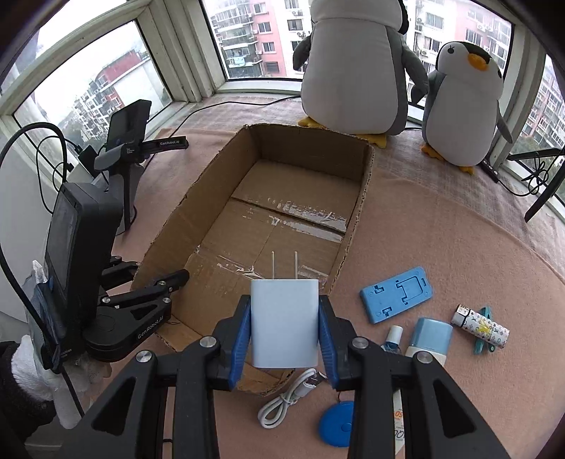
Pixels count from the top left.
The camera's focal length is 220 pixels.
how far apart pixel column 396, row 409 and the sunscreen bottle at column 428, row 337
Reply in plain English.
Best guess: 3.0 in.

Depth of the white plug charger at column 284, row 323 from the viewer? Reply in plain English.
Roughly 4.3 in.

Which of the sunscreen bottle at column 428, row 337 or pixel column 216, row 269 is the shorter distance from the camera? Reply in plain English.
Pretty sure it's the sunscreen bottle at column 428, row 337.

